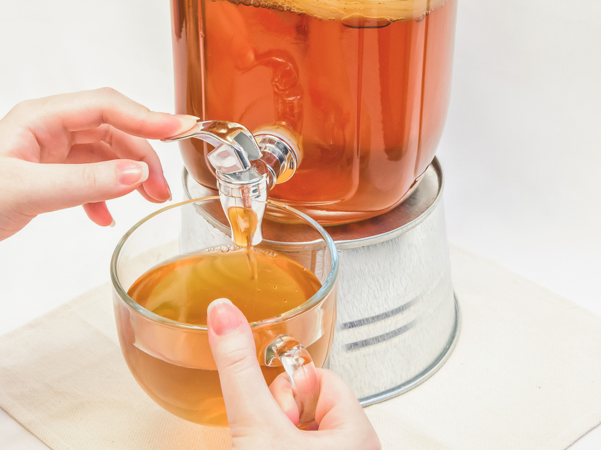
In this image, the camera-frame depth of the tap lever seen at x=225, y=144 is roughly 559 millimeters.
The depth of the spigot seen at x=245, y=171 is 566 millimeters.
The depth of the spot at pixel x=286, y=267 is 600 millimeters.
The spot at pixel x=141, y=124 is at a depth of 603 millimeters.
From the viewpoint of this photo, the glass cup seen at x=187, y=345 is 535 millimeters away.
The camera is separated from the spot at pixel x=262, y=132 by 605 millimeters.
